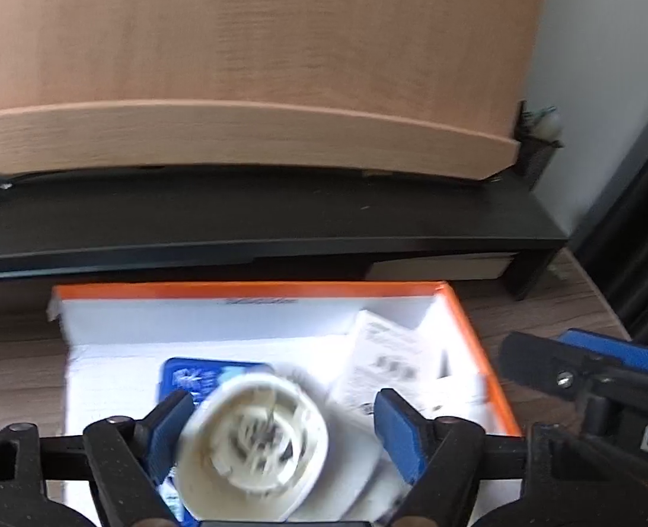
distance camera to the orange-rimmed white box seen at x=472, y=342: 24.4 centimeters
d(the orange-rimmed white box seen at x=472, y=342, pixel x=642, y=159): 65.7 centimeters
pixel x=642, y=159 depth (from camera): 62.1 centimeters
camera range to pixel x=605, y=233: 67.6 centimeters
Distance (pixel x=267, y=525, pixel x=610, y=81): 69.8 centimeters
